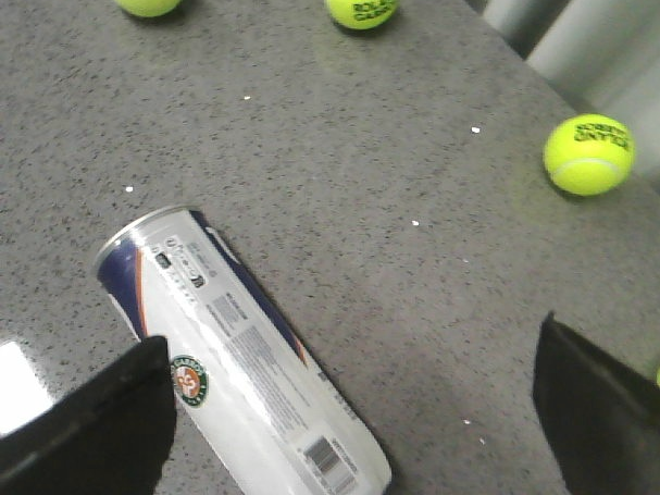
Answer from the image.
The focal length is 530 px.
What forward advance puts the fingertips level with the ball located at (x=590, y=149) in cm? No need to be exact.
Answer:
32cm
Is the gripper more to the left than the ball located at (x=590, y=149) is?
Answer:
Yes
